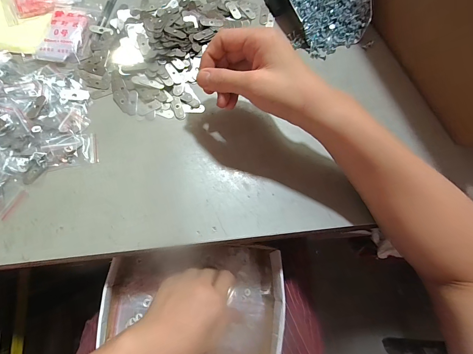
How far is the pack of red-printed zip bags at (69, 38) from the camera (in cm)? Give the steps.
Endpoints: (78, 7), (53, 62)
Physical size ≈ 8.5 cm
Size in pixels = √((78 − 53)² + (62 − 7)²) = 60 px
Focal length ≈ 260 px
Depth = focal length × physical size / size in pixels = 260 × 8.5 / 60 = 36.8 cm
